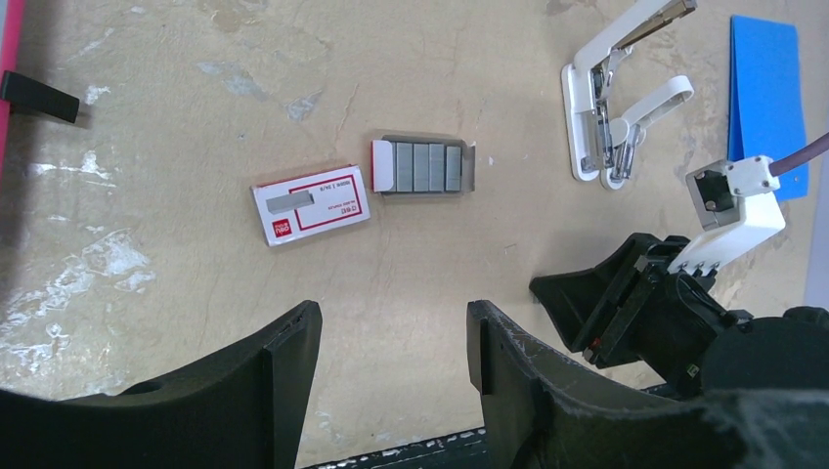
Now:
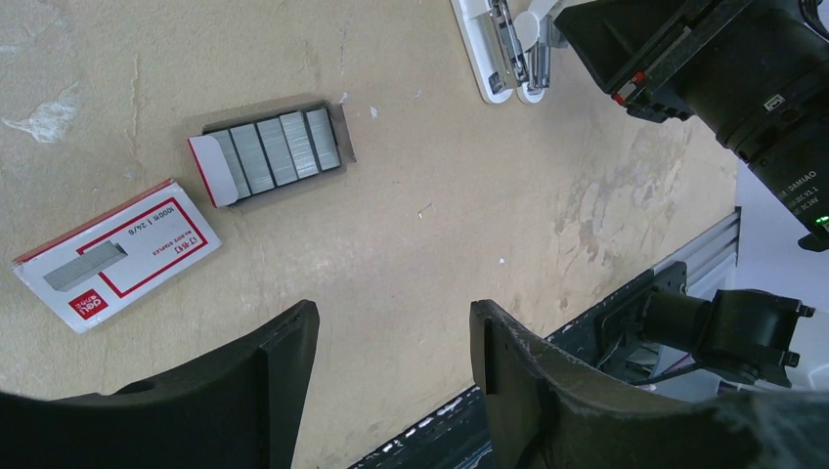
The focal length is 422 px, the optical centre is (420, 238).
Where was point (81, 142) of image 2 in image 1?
[309, 126]
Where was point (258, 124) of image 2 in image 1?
[415, 145]
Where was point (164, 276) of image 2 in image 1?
[330, 226]
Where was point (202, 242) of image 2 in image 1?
[359, 211]
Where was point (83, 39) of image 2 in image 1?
[333, 67]
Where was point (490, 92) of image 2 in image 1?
[580, 170]
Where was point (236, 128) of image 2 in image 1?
[400, 143]
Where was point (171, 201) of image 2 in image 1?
[350, 177]
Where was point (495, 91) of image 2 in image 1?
[584, 170]
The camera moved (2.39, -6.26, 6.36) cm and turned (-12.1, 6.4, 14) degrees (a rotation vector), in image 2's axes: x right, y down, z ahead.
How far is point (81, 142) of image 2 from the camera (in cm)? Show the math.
Same point in image 1: (309, 126)
Lens distortion: small
Without the rotation = (309, 126) rotated by (12.1, -6.4, -14) degrees = (207, 58)
Disparity in x = 207 - 81 = 126 px
Pixels from centre = 207 - 420 = -213 px
Depth = (focal length * move right - pixels from centre * move ahead) / disparity = (422 * 2.39 - (-213) * 6.36) / 126 = (1008.58 - (-1354.68)) / 126 = 2363.26 / 126 = 18.8 cm
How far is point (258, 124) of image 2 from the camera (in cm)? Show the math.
Same point in image 1: (415, 145)
Lens distortion: small
Without the rotation = (415, 145) rotated by (12.1, -6.4, -14) degrees = (330, 55)
Disparity in x = 330 - 258 = 72 px
Pixels from centre = 330 - 420 = -90 px
Depth = (focal length * move right - pixels from centre * move ahead) / disparity = (422 * 2.39 - (-90) * 6.36) / 72 = (1008.58 - (-572.4)) / 72 = 1580.98 / 72 = 22.0 cm
